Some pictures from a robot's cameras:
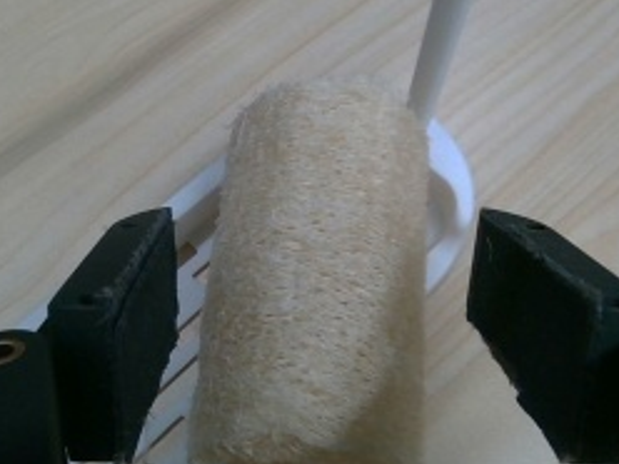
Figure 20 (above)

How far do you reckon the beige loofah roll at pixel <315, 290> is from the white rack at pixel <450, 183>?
Roughly 66 mm.
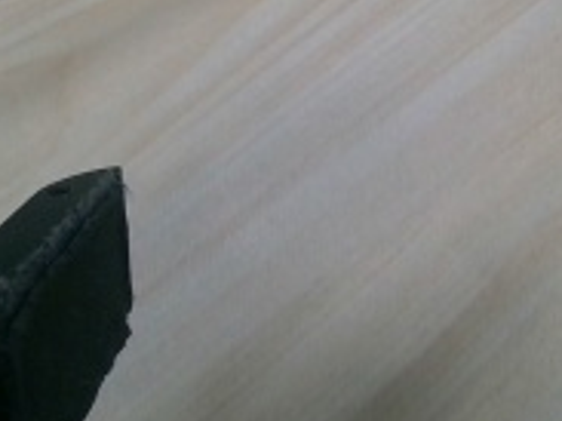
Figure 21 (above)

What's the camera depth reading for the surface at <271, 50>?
Around 166 mm.
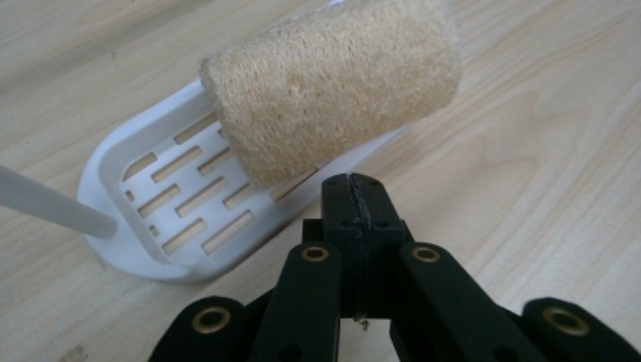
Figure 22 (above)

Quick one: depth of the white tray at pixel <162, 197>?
Roughly 127 mm from the viewpoint.
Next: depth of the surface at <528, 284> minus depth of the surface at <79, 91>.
Looks like -21 mm.
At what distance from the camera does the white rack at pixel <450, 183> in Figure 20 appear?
The white rack at pixel <450, 183> in Figure 20 sits about 148 mm away.
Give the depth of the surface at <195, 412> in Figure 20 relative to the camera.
It's roughly 90 mm from the lens.
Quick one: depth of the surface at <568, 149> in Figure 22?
Its depth is about 145 mm.
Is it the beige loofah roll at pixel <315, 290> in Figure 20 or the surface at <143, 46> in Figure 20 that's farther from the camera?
My answer is the surface at <143, 46> in Figure 20.
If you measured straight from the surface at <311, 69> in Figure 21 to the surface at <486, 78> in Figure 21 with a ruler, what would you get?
Looks like 43 mm.
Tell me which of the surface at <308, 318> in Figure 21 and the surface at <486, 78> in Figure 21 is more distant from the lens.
I'd go with the surface at <486, 78> in Figure 21.
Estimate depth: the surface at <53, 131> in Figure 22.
It's about 137 mm away.
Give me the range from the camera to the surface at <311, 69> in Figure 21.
Approximately 164 mm.
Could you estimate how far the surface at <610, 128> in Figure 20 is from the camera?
I'd say 173 mm.
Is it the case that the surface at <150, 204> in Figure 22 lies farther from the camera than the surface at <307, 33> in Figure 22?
yes
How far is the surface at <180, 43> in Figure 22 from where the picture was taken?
Approximately 156 mm.
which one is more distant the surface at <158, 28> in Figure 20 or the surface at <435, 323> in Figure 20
Probably the surface at <158, 28> in Figure 20.
